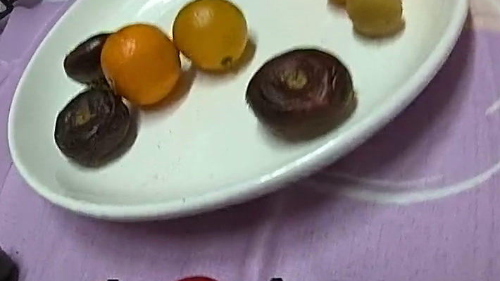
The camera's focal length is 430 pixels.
1. With the white plate @ (201, 153) as the goal, is the required motion of the dark fruit @ (95, 127) to the left or to the right in the image?
right
2. Hey, quick question: would the dark fruit @ (95, 127) be too wide for the gripper if the fingers open to 4 inches? True or false?
false
